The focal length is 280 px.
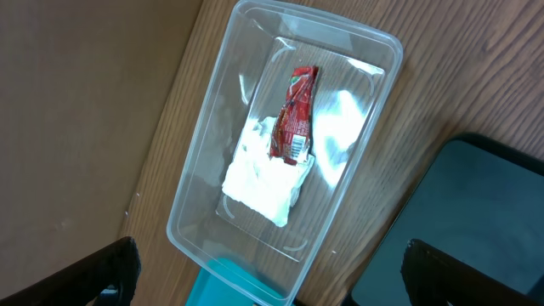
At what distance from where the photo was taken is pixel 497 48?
29.6 centimetres

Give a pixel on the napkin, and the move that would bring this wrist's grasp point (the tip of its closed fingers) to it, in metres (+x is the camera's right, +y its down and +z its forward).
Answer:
[264, 178], offset (-0.006, 0.002, 0.292)

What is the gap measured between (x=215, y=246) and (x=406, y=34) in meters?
0.410

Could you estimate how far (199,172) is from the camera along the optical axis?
36.9 centimetres

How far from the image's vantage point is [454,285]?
0.069m

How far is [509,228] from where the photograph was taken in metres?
0.303

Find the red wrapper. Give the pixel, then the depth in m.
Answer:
[296, 115], 0.350 m

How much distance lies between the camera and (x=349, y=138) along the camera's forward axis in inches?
14.27

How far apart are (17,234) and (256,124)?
35.0 centimetres

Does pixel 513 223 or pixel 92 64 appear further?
pixel 92 64

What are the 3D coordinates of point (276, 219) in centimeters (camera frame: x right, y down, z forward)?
(1.0, 9.7, 39.6)

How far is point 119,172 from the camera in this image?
1.537ft

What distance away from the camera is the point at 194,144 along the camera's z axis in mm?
339

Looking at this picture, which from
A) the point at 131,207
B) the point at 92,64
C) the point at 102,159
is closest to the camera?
the point at 92,64

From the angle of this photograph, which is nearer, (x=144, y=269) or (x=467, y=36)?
(x=467, y=36)

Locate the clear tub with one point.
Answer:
[195,184]

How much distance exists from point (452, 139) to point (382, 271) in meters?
0.187

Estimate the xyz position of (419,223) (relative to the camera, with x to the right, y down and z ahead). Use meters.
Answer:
(0.185, 0.088, 0.337)

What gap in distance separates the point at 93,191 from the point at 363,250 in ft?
1.374

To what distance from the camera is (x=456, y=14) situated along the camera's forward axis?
307 mm
